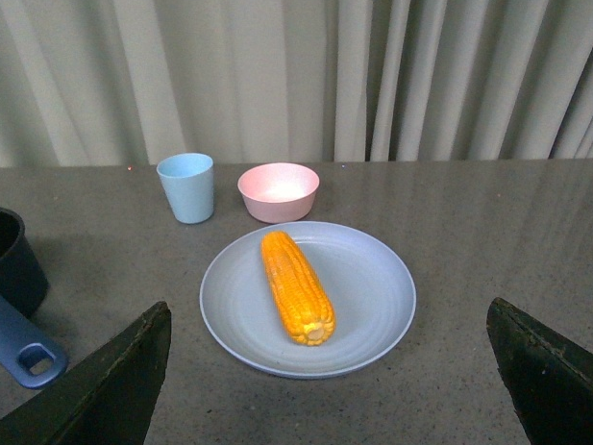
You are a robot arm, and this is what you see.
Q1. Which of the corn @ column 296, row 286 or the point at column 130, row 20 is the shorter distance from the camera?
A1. The corn @ column 296, row 286

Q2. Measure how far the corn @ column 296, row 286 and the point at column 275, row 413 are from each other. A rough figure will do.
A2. Roughly 11 cm

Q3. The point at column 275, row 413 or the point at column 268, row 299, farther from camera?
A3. The point at column 268, row 299

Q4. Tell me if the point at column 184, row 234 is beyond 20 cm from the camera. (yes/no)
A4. Yes

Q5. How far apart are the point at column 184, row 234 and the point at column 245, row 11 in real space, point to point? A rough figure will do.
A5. Roughly 34 cm

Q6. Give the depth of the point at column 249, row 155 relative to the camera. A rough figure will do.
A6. Roughly 73 cm

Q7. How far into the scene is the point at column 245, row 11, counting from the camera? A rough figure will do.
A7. Roughly 57 cm

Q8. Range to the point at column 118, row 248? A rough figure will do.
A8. Roughly 51 cm

